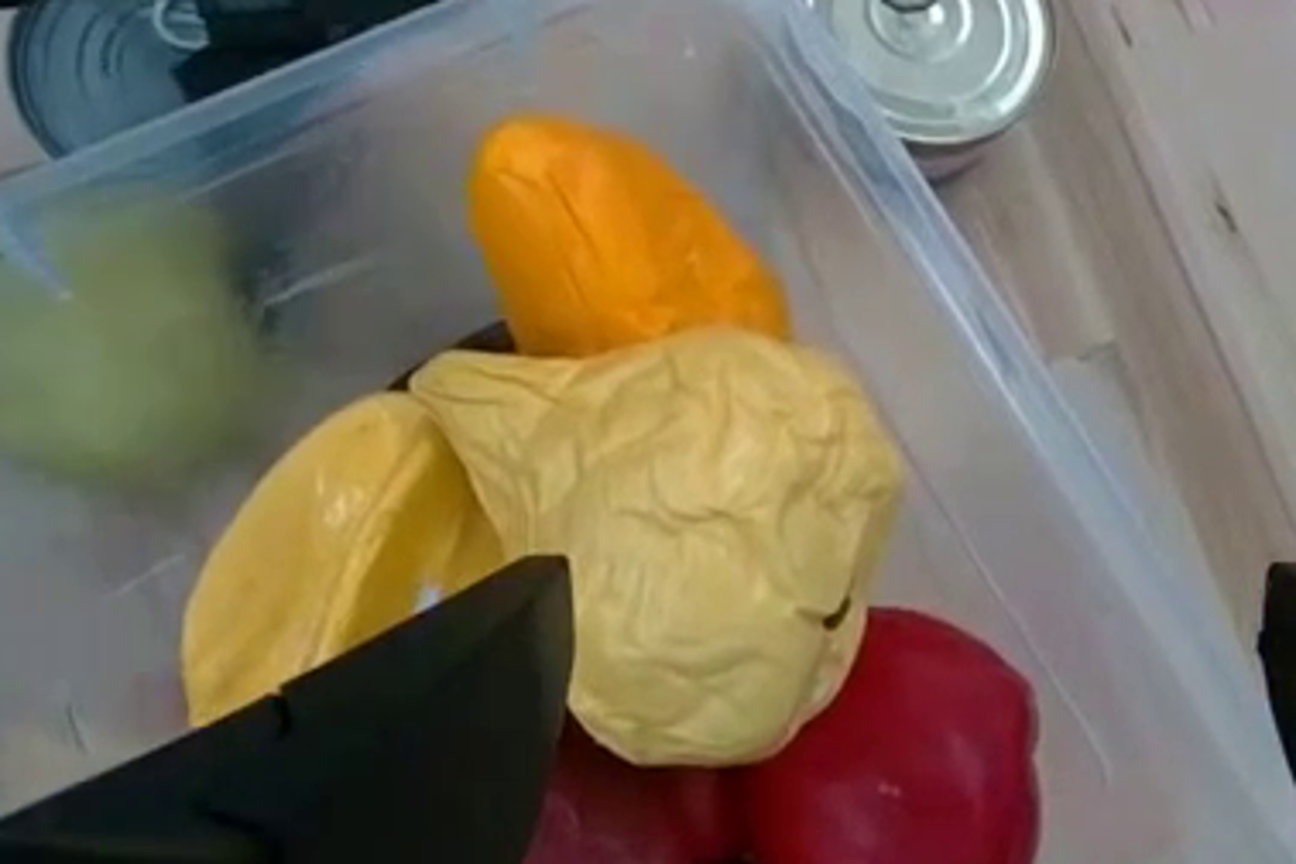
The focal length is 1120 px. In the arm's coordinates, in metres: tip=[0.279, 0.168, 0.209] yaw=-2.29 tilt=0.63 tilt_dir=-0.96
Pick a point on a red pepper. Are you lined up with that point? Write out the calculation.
Red pepper: pixel (900, 773)
Spot straight below the gripper: (811, 638)
Gap right in the picture: about 0.021 m
Gap up in the picture: about -0.022 m
Picture right, in the arm's axes = (cos(yaw), sin(yaw)) = (cos(-2.29), sin(-2.29)) = (-0.659, -0.752)
Picture up, in the arm's axes = (-sin(yaw), cos(yaw)) = (0.752, -0.659)
Move = gap right * picture right + gap up * picture up = 0.021 * (-0.659, -0.752) + (-0.022) * (0.752, -0.659) = (-0.030, -0.001) m
New position = tip + move = (0.279, 0.168) + (-0.030, -0.001) = (0.249, 0.167) m
Length of the move = sqrt((-0.030)^2 + (-0.001)^2) = 0.030 m
Lined up (within 0.02 m)? 0.030 >= 0.02, so no
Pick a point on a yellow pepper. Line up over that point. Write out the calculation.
Yellow pepper: pixel (694, 550)
Spot straight below the gripper: (811, 638)
Gap right in the picture: about -0.019 m
Gap up in the picture: about 0.013 m
Picture right, in the arm's axes = (cos(yaw), sin(yaw)) = (cos(-2.29), sin(-2.29)) = (-0.659, -0.752)
Picture up, in the arm's axes = (-sin(yaw), cos(yaw)) = (0.752, -0.659)
Move = gap right * picture right + gap up * picture up = -0.019 * (-0.659, -0.752) + 0.013 * (0.752, -0.659) = (0.022, 0.006) m
New position = tip + move = (0.279, 0.168) + (0.022, 0.006) = (0.301, 0.174) m
Length of the move = sqrt(0.022^2 + 0.006^2) = 0.023 m
Already lined up (within 0.02 m)? 0.023 >= 0.02, so no
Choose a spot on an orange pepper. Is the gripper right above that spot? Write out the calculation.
Orange pepper: pixel (615, 234)
Spot straight below the gripper: (811, 638)
Gap right in the picture: about -0.033 m
Gap up in the picture: about 0.070 m
Picture right, in the arm's axes = (cos(yaw), sin(yaw)) = (cos(-2.29), sin(-2.29)) = (-0.659, -0.752)
Picture up, in the arm's axes = (-sin(yaw), cos(yaw)) = (0.752, -0.659)
Move = gap right * picture right + gap up * picture up = -0.033 * (-0.659, -0.752) + 0.070 * (0.752, -0.659) = (0.074, -0.021) m
New position = tip + move = (0.279, 0.168) + (0.074, -0.021) = (0.353, 0.147) m
Length of the move = sqrt(0.074^2 + (-0.021)^2) = 0.077 m
Lined up (within 0.02 m)? 0.077 >= 0.02, so no
